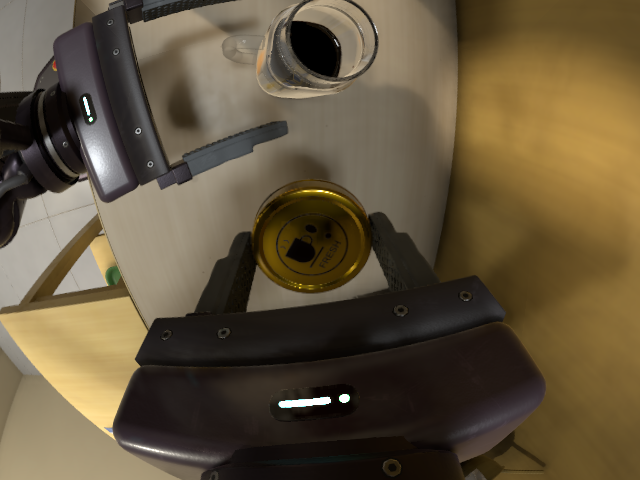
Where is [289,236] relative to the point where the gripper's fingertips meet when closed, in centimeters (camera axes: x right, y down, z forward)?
(-1.2, 0.1, -1.4)

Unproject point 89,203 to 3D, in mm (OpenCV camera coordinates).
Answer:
(-1055, -167, 893)

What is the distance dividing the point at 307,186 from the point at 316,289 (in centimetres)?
6.7

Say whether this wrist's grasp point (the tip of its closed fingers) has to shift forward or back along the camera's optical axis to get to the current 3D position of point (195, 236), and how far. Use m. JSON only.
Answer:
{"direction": "forward", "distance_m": 0.136}

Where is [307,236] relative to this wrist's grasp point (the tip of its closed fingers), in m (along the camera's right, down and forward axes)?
(-0.002, 0.001, -0.014)

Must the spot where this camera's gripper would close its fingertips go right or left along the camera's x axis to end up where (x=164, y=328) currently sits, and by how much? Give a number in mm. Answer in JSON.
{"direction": "left", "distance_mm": 45}

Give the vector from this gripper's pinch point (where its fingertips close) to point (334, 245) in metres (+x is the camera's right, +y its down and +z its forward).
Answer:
(0.014, 0.006, -0.010)

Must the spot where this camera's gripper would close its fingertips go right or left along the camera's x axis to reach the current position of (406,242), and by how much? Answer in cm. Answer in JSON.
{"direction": "right", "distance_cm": 4.6}

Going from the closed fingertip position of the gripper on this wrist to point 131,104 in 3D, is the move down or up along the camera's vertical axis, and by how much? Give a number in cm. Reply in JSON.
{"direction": "up", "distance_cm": 7.1}

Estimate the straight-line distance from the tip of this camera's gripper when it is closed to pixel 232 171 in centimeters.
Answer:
16.7

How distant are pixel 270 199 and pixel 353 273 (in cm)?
6.7

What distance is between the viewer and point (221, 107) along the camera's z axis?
24.5cm

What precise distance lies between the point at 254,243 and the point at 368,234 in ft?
0.214

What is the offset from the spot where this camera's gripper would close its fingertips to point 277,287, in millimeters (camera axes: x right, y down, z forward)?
(-55, 70, 208)

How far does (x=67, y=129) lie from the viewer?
86 millimetres

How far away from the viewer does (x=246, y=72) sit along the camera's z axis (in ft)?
0.772

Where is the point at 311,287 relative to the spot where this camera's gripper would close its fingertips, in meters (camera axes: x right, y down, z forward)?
(0.000, 0.032, 0.003)

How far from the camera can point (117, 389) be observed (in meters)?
0.371

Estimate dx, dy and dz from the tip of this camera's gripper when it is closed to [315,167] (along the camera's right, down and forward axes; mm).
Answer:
(0, -84, 146)

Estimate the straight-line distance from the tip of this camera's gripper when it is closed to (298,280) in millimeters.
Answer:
29
